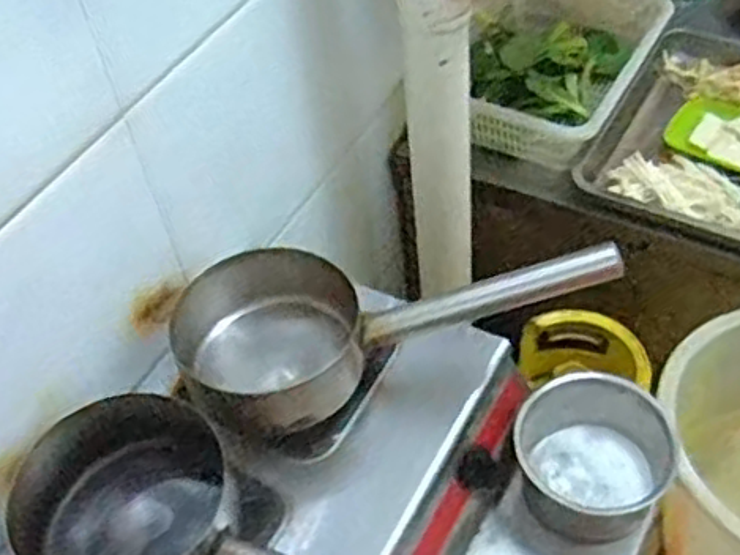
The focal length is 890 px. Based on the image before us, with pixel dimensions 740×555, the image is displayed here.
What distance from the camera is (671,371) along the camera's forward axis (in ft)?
3.443

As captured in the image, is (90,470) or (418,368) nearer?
(90,470)

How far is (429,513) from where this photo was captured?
84.8 cm

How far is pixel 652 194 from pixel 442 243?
27.7 centimetres

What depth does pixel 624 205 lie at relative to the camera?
1.122m

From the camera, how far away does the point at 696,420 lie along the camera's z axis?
1.201m

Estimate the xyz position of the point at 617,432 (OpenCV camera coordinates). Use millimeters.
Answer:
(254, 159, 906)

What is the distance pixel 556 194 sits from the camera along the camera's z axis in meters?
1.176

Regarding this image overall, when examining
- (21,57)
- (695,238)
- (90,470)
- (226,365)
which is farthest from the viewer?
(695,238)

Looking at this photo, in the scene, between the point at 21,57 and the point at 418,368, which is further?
the point at 418,368

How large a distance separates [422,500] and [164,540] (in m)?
0.239

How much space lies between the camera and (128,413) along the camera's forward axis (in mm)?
771

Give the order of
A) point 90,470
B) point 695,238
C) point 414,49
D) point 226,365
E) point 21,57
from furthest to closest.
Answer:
point 695,238, point 414,49, point 226,365, point 90,470, point 21,57

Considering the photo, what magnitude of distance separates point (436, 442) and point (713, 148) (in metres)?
0.602

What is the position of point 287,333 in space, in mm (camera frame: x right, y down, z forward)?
(-82, 56, 883)

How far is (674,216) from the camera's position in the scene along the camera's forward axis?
1.085 m

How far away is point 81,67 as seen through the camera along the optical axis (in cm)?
71.1

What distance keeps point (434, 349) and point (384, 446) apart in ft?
0.369

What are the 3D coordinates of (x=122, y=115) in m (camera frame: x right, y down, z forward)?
(-0.215, -0.141, 0.773)

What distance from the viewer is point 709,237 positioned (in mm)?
1074

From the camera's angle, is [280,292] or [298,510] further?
[280,292]

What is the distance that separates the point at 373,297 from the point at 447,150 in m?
0.249

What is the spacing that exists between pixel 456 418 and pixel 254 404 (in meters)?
0.210
